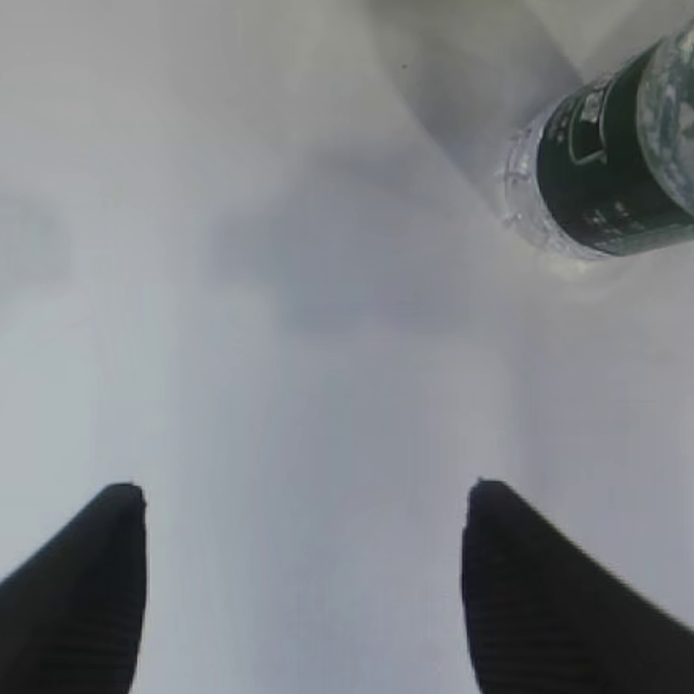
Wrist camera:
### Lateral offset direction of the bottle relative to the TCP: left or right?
right

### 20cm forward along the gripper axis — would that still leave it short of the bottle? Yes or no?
no

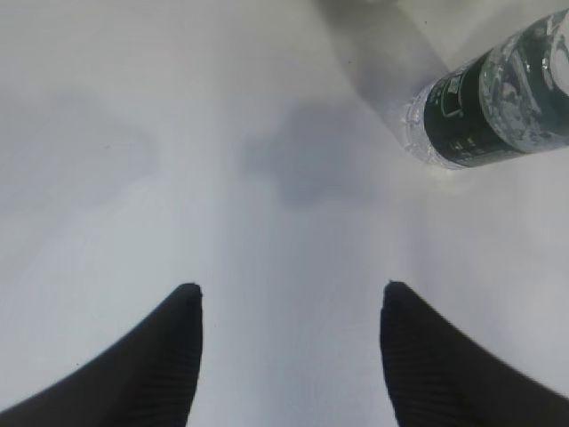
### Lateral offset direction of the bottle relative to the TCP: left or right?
right

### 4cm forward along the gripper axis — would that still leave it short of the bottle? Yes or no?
yes

